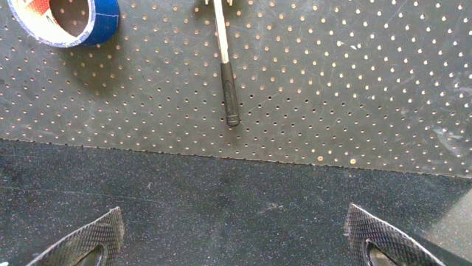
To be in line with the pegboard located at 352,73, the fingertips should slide 0.149 m to the right.
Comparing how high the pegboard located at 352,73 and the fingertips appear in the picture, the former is higher.
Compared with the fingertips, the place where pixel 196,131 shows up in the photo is higher.
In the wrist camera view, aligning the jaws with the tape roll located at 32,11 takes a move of 0.225 m to the left and 0.068 m up.
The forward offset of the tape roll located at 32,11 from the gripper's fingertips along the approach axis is 0.217 m.
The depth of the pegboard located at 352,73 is 0.312 m.
